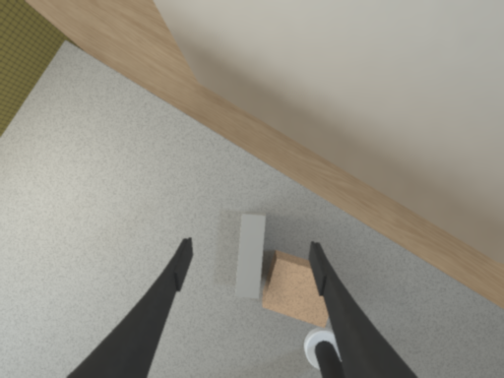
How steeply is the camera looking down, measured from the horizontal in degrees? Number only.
85

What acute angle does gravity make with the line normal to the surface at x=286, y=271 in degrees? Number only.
0

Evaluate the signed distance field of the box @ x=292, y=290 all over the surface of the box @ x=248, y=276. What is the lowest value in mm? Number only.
14

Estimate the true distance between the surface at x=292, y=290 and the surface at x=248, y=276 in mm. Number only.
102

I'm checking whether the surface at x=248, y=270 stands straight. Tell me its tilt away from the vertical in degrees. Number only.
90

